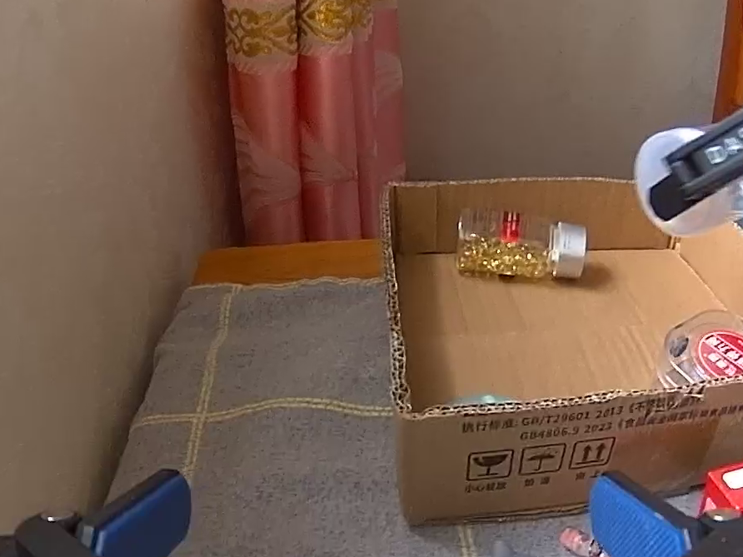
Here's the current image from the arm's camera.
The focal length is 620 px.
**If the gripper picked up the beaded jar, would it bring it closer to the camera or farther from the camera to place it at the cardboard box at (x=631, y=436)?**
closer

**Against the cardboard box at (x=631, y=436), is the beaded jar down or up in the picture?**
up

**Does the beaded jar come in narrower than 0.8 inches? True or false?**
false

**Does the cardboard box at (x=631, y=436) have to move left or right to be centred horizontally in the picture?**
left

